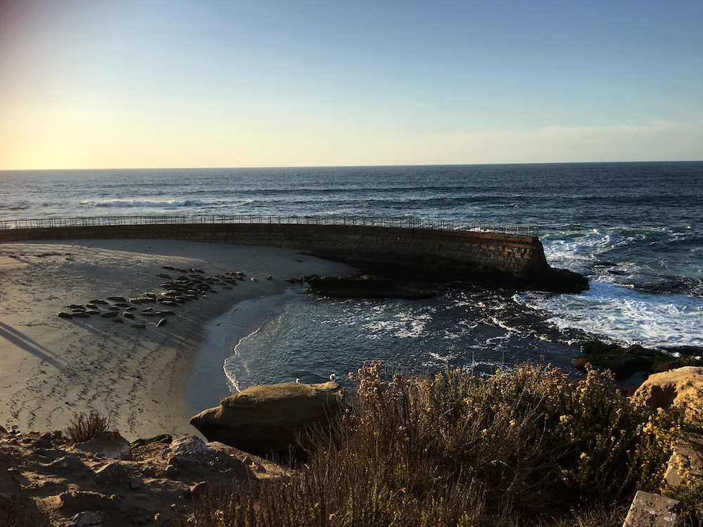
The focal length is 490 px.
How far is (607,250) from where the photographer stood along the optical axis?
38717mm

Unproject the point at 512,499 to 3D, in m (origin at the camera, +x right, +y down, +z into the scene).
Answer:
(1.63, 2.39, 4.99)

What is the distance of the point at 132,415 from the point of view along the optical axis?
486 inches

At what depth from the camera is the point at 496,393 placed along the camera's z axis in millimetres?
6782

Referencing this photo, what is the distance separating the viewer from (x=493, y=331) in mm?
20814

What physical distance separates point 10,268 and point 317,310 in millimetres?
16888

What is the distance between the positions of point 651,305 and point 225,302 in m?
20.7

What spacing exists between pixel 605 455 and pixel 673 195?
88796 mm

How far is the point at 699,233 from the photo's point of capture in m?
43.8

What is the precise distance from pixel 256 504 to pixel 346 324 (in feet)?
56.0

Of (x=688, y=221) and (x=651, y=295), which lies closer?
(x=651, y=295)

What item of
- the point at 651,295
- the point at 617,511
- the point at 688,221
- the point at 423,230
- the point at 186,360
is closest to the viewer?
the point at 617,511

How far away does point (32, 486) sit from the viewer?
5.60 meters

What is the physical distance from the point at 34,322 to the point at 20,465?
14.6 meters

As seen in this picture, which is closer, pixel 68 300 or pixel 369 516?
pixel 369 516

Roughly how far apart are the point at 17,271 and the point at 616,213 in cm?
5968

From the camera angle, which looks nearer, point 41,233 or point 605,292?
point 605,292

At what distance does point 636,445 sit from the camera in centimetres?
554

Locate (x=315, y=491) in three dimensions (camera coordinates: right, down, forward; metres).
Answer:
(-0.31, 1.95, 4.22)

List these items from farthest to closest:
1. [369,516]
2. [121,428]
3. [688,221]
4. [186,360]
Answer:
[688,221]
[186,360]
[121,428]
[369,516]

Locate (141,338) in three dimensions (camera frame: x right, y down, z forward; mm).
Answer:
(-7601, 2735, 17846)

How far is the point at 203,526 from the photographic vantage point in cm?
388

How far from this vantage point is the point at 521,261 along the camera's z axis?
29.1m
